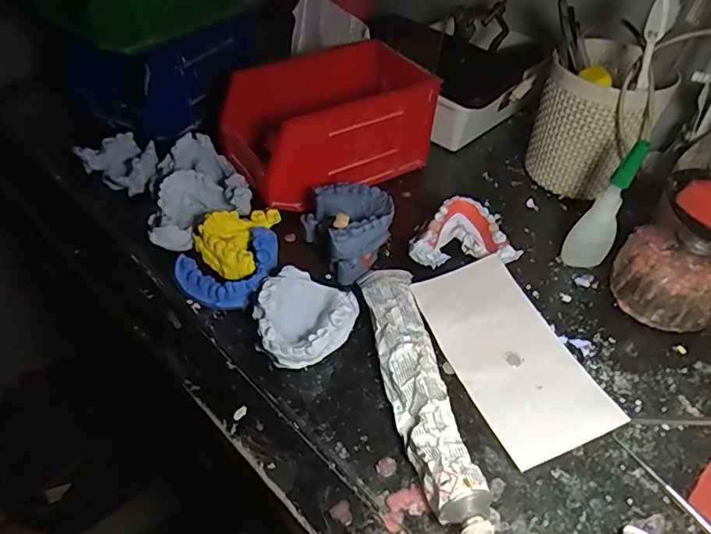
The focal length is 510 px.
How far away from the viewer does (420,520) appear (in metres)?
0.271

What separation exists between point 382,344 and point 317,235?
121 mm

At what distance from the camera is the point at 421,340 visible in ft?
1.064

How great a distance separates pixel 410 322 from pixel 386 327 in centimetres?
1.7

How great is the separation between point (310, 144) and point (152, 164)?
148mm

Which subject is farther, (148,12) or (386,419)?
(148,12)

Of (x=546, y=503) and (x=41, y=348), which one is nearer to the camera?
(x=546, y=503)

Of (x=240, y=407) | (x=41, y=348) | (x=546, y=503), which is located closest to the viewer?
(x=546, y=503)

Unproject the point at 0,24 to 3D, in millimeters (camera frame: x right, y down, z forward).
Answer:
(-351, -240, 507)

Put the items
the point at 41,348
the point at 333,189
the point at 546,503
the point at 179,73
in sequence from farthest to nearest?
the point at 41,348 → the point at 179,73 → the point at 333,189 → the point at 546,503

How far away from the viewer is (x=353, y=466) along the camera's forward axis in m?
0.293

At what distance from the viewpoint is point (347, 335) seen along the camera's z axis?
1.114ft

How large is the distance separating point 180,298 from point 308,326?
0.099m

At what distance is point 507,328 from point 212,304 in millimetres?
204

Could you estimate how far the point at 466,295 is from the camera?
369 millimetres

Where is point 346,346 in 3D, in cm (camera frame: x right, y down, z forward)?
(-0.6, 5.3, 34.2)

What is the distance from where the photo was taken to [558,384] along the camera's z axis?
1.048 feet

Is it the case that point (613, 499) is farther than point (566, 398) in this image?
No

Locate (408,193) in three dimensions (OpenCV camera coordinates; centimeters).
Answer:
(4.8, -6.7, 46.4)

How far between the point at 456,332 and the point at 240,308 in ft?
0.493

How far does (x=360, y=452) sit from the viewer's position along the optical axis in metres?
0.298

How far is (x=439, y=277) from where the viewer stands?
0.378m

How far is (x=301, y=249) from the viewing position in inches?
16.34
